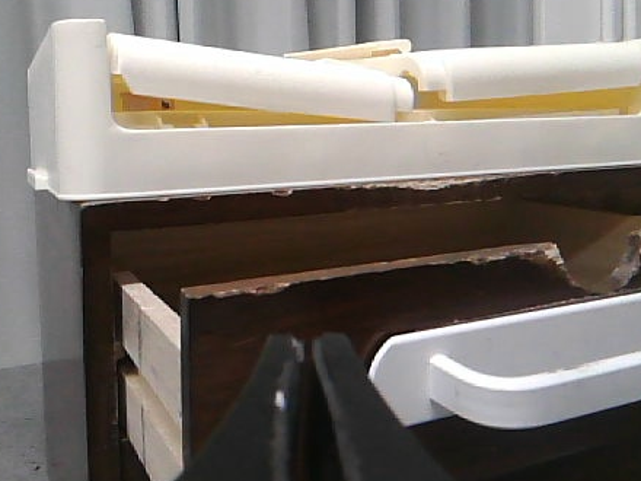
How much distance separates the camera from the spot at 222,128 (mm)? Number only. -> 302
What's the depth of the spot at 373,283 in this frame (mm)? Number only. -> 225
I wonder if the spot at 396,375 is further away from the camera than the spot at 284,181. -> no
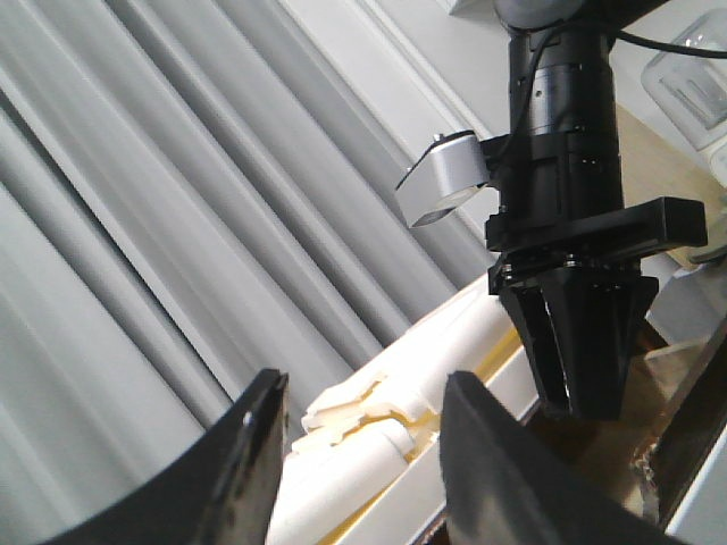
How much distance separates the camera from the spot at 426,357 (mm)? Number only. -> 345
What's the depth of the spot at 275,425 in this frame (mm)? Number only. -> 93
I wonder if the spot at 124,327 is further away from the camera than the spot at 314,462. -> yes
